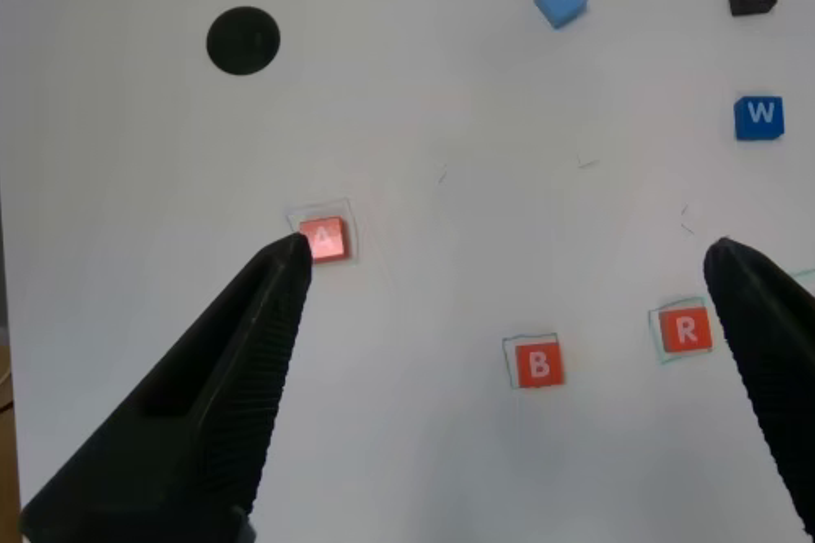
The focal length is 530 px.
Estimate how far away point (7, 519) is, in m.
1.06
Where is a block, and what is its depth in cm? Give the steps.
Position in the image: (757, 110)
Opposite edges: (735, 118), (783, 118)
Size in the image = 783 - 735 = 48 px
True size ≈ 3.5 cm
Depth = focal length * true size / size in the image = 530 * 3.5 / 48 = 38.6 cm
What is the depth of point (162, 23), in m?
0.42
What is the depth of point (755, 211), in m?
0.40
